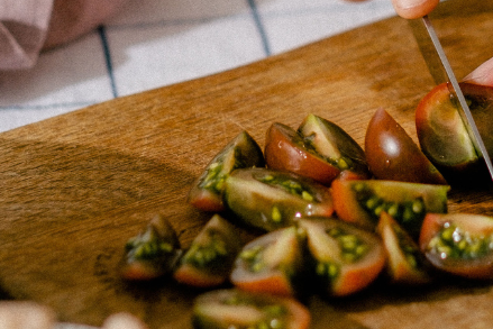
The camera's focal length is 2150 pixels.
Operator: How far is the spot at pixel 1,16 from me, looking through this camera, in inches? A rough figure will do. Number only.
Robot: 34
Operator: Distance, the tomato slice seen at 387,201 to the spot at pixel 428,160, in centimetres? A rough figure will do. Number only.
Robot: 5
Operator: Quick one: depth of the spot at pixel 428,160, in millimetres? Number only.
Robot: 749
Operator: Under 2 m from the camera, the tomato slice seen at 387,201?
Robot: Yes.
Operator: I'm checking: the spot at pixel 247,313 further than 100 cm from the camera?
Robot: No.
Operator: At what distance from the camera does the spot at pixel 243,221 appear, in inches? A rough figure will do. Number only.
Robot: 28
